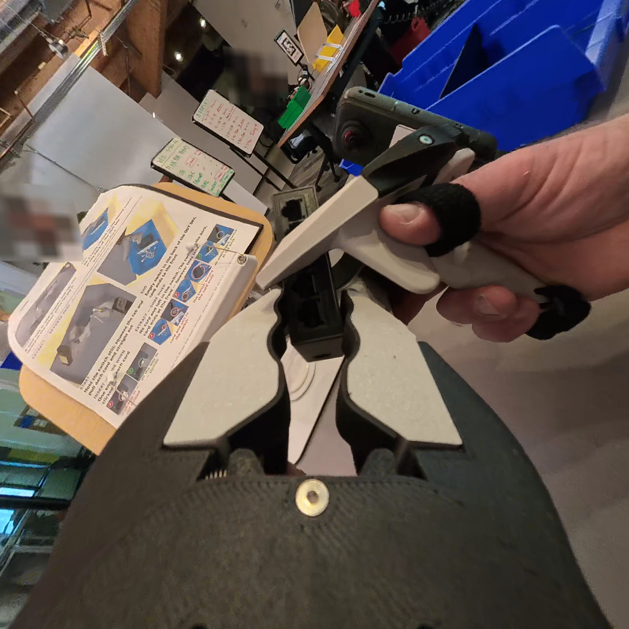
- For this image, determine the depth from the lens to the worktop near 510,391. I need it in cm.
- about 20.4 cm
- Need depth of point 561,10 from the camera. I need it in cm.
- about 31.9 cm
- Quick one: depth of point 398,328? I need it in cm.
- about 9.9 cm
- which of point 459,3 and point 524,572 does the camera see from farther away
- point 459,3
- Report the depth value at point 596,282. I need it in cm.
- about 12.6 cm
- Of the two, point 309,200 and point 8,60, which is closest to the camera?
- point 309,200
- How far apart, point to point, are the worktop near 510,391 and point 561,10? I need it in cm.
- about 46.6 cm
